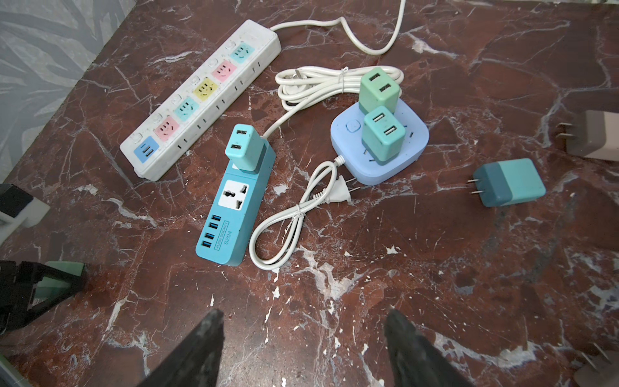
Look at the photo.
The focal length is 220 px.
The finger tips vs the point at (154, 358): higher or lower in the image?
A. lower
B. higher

B. higher

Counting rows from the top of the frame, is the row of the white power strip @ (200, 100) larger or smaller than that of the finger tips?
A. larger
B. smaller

B. smaller

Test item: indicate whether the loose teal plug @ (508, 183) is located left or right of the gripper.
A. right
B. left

A. right

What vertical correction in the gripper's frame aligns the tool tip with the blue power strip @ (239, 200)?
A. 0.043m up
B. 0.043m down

B. 0.043m down

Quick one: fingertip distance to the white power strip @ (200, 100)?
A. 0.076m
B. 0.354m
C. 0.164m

B. 0.354m

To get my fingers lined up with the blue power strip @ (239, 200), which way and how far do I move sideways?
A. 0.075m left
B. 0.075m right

A. 0.075m left

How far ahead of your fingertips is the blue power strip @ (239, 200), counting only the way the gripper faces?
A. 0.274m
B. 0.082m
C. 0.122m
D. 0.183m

D. 0.183m

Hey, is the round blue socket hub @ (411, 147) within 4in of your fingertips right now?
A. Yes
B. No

B. No

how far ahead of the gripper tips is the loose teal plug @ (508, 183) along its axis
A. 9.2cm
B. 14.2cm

B. 14.2cm

